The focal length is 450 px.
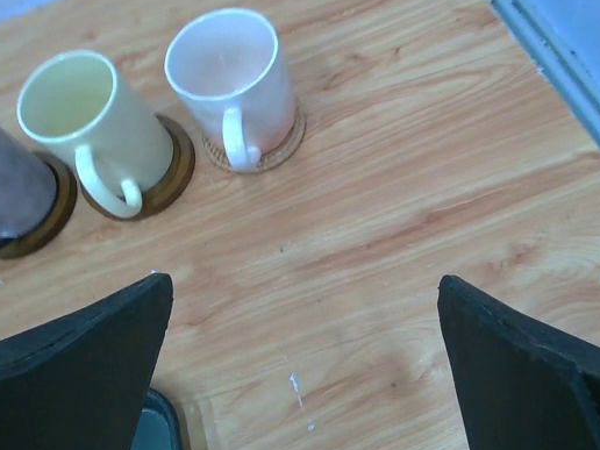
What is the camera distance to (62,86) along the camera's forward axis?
368 millimetres

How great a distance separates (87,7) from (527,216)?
535 millimetres

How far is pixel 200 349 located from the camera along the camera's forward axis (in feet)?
1.158

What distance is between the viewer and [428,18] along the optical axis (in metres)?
0.437

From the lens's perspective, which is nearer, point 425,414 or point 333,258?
point 425,414

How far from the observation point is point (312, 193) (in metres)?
0.387

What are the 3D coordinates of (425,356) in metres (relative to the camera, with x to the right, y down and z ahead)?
(0.089, 0.094, 0.316)

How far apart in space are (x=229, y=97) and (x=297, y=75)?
0.143 m

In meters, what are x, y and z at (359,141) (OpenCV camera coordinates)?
(0.053, -0.074, 0.397)

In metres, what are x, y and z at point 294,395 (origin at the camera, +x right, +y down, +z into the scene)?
(-0.003, 0.123, 0.325)

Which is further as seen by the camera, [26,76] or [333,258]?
[26,76]

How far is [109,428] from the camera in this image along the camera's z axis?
110 millimetres

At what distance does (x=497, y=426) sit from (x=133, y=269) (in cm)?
34.8

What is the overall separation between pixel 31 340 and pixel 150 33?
1.598 feet

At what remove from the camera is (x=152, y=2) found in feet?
1.722

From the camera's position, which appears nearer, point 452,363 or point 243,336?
point 452,363

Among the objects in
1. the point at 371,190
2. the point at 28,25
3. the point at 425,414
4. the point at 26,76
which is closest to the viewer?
the point at 425,414

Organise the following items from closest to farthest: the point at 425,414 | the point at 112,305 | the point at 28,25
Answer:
the point at 112,305
the point at 425,414
the point at 28,25

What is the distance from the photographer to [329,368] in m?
0.327

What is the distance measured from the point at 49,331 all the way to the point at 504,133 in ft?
1.210

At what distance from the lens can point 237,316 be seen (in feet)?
1.172

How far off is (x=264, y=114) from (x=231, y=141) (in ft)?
0.155

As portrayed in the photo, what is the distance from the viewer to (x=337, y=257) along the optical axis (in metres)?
0.359
